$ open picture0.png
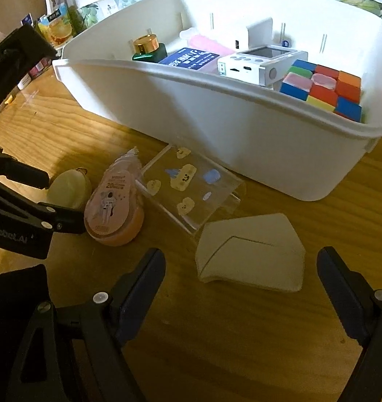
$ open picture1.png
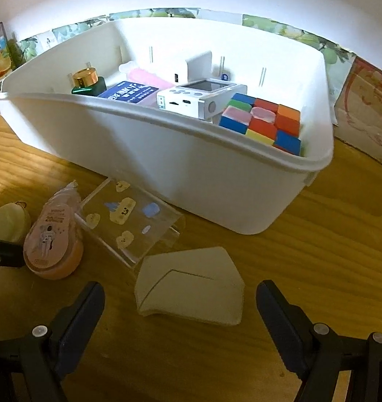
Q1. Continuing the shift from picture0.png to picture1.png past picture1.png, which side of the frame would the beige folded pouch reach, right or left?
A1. Left.

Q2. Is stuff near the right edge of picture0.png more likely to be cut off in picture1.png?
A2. No.

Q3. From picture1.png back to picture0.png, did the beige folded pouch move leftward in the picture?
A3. No.

